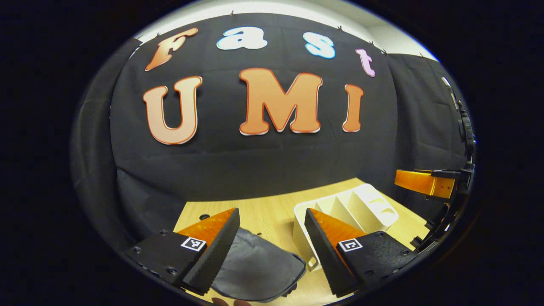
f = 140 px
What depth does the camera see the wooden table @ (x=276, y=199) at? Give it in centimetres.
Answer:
Roughly 69.9 cm from the viewpoint.
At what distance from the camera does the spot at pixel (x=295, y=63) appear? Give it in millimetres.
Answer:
Roughly 463 mm.
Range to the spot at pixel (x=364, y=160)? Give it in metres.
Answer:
About 0.835 m.
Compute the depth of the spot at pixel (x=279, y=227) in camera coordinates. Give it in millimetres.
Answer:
505 mm from the camera.
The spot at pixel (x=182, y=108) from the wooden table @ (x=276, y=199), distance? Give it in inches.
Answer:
~27.0 in
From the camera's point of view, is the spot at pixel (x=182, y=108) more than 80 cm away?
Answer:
No.
